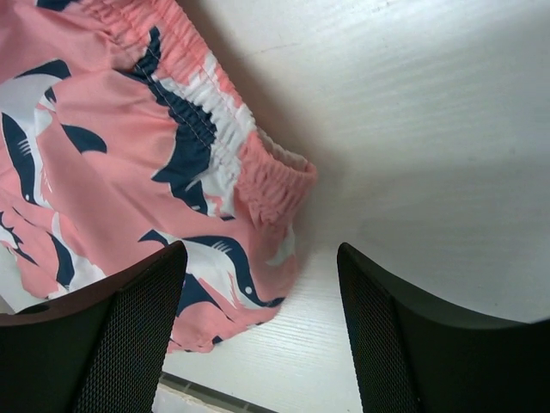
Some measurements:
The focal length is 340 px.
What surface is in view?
A smooth, pale, whitish surface
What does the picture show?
A pink garment with an elastic band and a navy-and-white whale print lies on a pale surface, with two dark gripper fingers in the foreground.
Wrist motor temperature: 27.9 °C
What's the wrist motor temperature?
The wrist motor temperature is 27.9 °C.
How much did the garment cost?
I can't tell the garment's price from a photo.
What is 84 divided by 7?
84 divided by 7 is 12.
